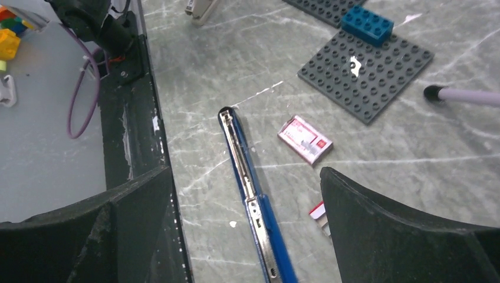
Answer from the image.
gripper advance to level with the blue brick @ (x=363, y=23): 0.272m.
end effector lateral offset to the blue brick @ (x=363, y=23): 0.157m right.
